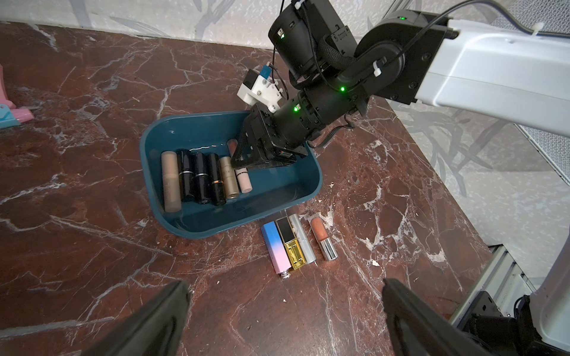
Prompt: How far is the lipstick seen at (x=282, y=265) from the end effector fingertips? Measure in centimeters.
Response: roughly 20.8 centimeters

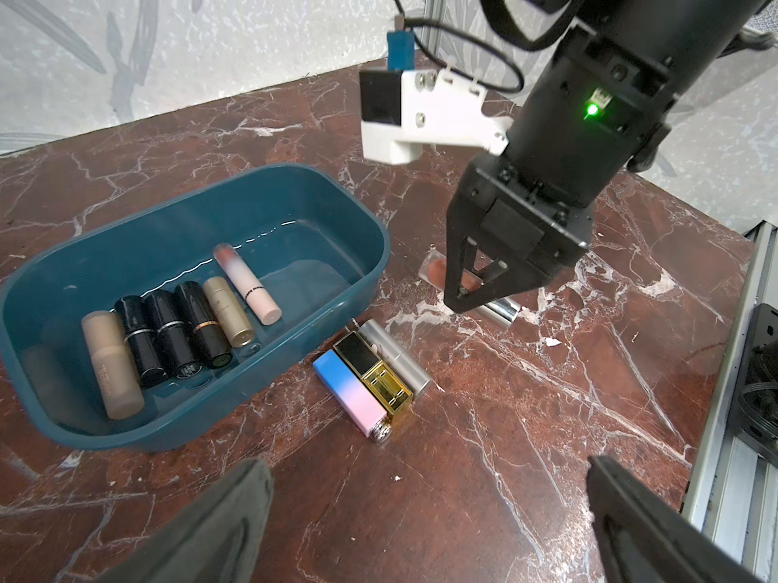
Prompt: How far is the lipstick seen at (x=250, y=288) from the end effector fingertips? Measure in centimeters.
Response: roughly 25.5 centimeters

